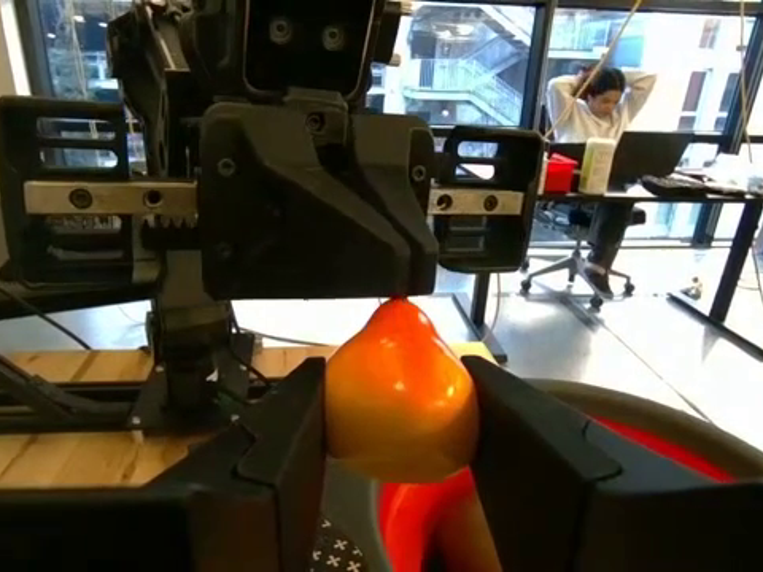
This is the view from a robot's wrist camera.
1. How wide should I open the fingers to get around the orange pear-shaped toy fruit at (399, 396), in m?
0.03m
